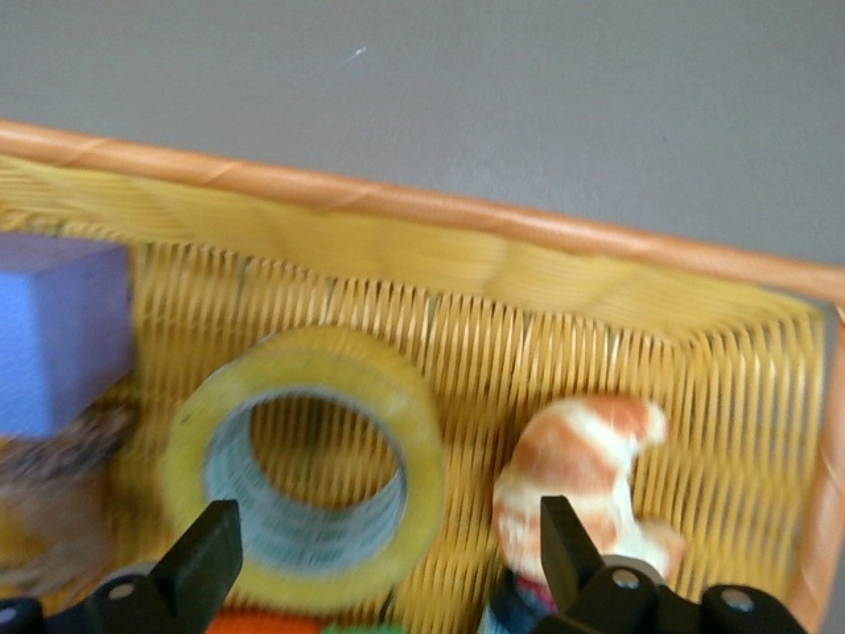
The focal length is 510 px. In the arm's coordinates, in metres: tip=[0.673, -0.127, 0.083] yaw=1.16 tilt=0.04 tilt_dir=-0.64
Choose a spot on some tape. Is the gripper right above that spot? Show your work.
Tape: at (420, 436)
Where the gripper would land: (397, 459)
Gap right in the picture ≈ 0.009 m
Gap up in the picture ≈ 0.010 m
Picture right, in the arm's axes = (cos(yaw), sin(yaw)) = (cos(1.16), sin(1.16)) = (0.399, 0.917)
Picture up, in the arm's axes = (-sin(yaw), cos(yaw)) = (-0.917, 0.399)
Move = gap right * picture right + gap up * picture up = 0.009 * (0.399, 0.917) + 0.010 * (-0.917, 0.399) = (-0.006, 0.012) m
Goal = tip + move = (0.673, -0.127) + (-0.006, 0.012) = (0.667, -0.115) m
Distance to move = sqrt((-0.006)^2 + 0.012^2) = 0.013 m
Lined up (within 0.02 m)? 0.013 < 0.02, so yes
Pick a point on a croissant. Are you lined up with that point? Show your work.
Croissant: at (581, 456)
Where the gripper would land: (397, 459)
Gap right in the picture ≈ 0.073 m
Gap up in the picture ≈ -0.002 m
Picture right, in the arm's axes = (cos(yaw), sin(yaw)) = (cos(1.16), sin(1.16)) = (0.399, 0.917)
Picture up, in the arm's axes = (-sin(yaw), cos(yaw)) = (-0.917, 0.399)
Move = gap right * picture right + gap up * picture up = 0.073 * (0.399, 0.917) + (-0.002) * (-0.917, 0.399) = (0.031, 0.066) m
Goal = tip + move = (0.673, -0.127) + (0.031, 0.066) = (0.704, -0.061) m
Distance to move = sqrt(0.031^2 + 0.066^2) = 0.073 m
Lined up (within 0.02 m)? 0.073 >= 0.02, so no
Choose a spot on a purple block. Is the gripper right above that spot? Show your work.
Purple block: at (53, 330)
Where the gripper would land: (397, 459)
Gap right in the picture ≈ -0.120 m
Gap up in the picture ≈ 0.055 m
Picture right, in the arm's axes = (cos(yaw), sin(yaw)) = (cos(1.16), sin(1.16)) = (0.399, 0.917)
Picture up, in the arm's axes = (-sin(yaw), cos(yaw)) = (-0.917, 0.399)
Move = gap right * picture right + gap up * picture up = -0.120 * (0.399, 0.917) + 0.055 * (-0.917, 0.399) = (-0.098, -0.088) m
Goal = tip + move = (0.673, -0.127) + (-0.098, -0.088) = (0.575, -0.215) m
Distance to move = sqrt((-0.098)^2 + (-0.088)^2) = 0.132 m
Lined up (within 0.02 m)? 0.132 >= 0.02, so no
